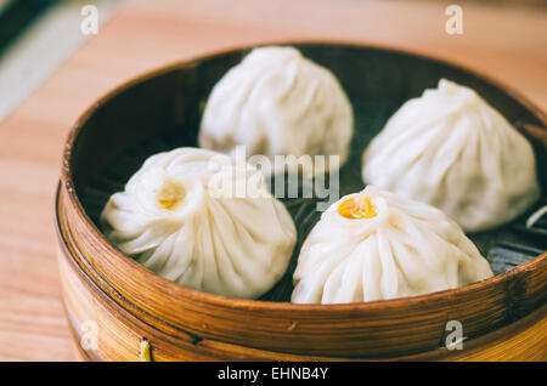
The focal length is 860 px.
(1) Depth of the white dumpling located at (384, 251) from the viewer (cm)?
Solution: 25.9 cm
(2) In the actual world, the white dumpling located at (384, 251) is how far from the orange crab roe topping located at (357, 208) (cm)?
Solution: 1.6 cm
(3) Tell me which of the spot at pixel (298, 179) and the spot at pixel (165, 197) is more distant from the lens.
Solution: the spot at pixel (298, 179)
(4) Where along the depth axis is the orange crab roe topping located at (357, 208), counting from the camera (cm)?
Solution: 26.4 cm
